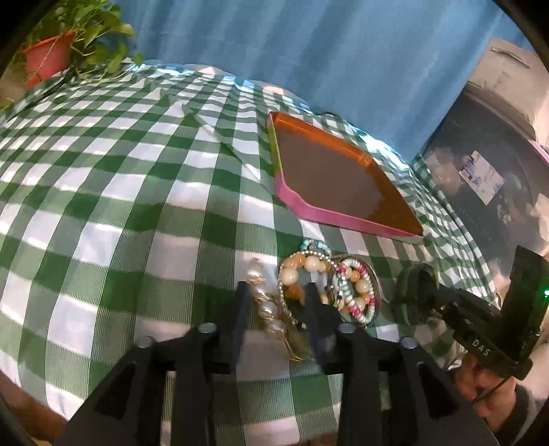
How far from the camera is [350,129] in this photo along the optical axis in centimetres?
51.3

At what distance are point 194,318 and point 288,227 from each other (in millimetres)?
109

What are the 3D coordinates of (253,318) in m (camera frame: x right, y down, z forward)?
(-0.013, 0.053, 0.120)

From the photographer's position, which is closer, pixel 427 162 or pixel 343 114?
pixel 343 114

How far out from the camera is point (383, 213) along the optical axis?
296mm

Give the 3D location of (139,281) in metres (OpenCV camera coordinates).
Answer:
(-0.079, 0.029, 0.102)

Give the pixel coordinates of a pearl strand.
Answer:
(271,309)

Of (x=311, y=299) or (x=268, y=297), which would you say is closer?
(x=311, y=299)

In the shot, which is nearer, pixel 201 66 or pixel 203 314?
pixel 203 314

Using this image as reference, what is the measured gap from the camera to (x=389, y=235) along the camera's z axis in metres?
0.243

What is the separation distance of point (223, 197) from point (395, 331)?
195mm

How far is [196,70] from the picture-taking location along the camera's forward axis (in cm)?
42.8

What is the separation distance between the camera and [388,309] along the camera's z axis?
170 millimetres

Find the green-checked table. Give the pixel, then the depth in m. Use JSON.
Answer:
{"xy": [120, 192], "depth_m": 0.131}

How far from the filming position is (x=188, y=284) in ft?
0.380

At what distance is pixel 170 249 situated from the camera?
0.124 meters

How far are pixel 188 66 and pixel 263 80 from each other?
0.702 feet

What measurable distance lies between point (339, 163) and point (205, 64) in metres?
0.461

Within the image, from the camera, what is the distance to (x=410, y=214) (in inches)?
12.08
